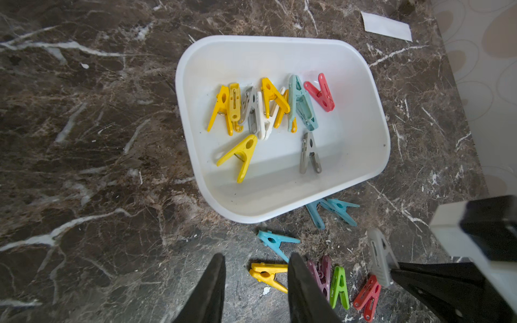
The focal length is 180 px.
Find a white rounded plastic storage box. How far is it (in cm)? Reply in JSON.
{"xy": [360, 156], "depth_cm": 25.8}
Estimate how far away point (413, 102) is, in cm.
37.9
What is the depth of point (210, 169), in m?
0.206
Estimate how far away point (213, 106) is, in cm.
22.0
